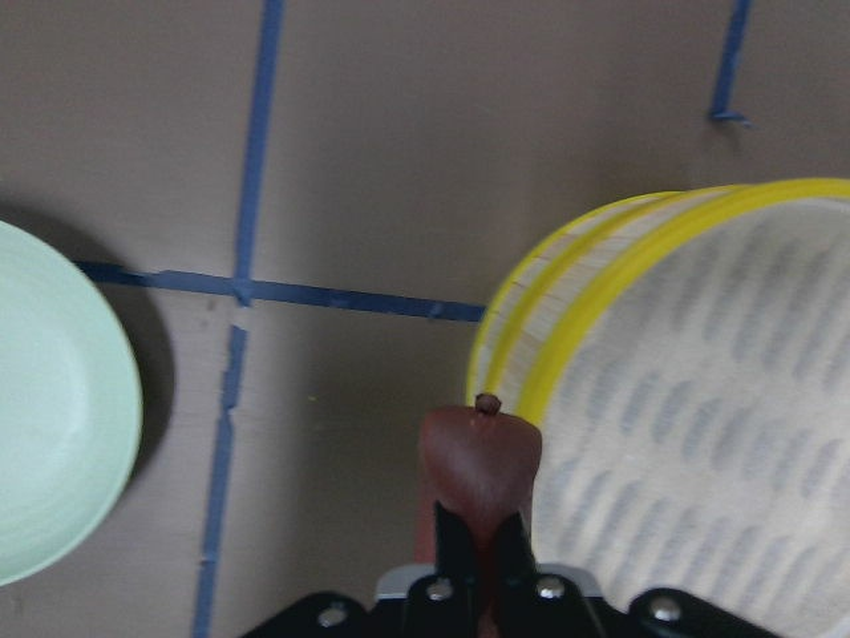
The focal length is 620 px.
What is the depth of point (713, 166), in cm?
34.6
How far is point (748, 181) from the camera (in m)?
0.349
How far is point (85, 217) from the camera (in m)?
0.323
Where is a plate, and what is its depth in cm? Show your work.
Pixel: (69, 375)
Opposite edges: (70, 262), (70, 550)
Size in pixels = 550 − 262 = 288 px
Actual size ≈ 14.8 cm
Depth = focal length × actual size / size in pixels = 620 × 14.8 / 288 = 31.9 cm
